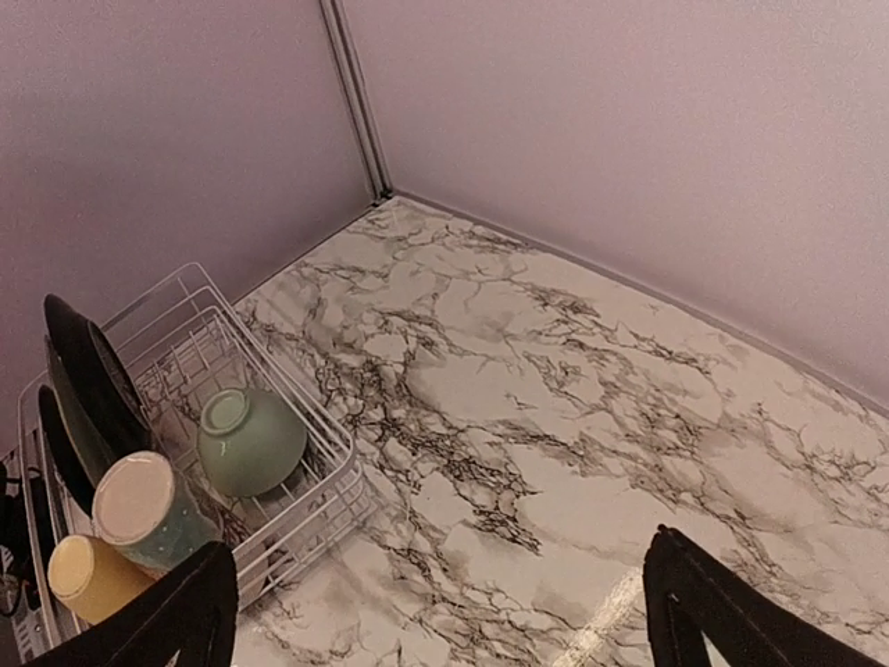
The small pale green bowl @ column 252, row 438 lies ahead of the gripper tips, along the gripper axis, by 25.7 cm.
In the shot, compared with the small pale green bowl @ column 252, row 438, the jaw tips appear lower.
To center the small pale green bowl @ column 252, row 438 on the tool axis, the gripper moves 16.1 cm to the left and 17.5 cm down.
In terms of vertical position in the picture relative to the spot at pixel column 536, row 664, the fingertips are further up.
